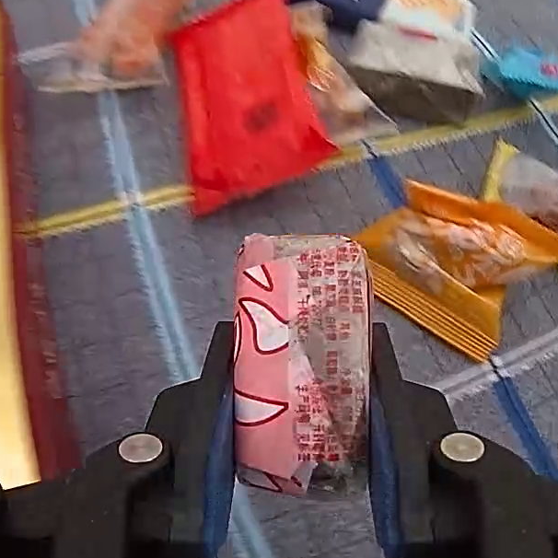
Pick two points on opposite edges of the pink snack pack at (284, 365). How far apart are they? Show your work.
True span: about 2.5 cm
Endpoints: (234, 364), (368, 367)
Apparent span = sqrt((368 - 234)^2 + (367 - 364)^2) = 134 px
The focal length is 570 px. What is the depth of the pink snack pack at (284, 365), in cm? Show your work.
Depth = focal length * true span / apparent span = 570 * 2.5 / 134 = 10.6 cm
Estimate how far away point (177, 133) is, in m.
0.246
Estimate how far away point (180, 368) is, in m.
0.185
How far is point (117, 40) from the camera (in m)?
0.249
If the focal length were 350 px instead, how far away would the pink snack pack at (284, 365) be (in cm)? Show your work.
Depth = focal length * true span / apparent span = 350 * 2.5 / 134 = 6.5 cm
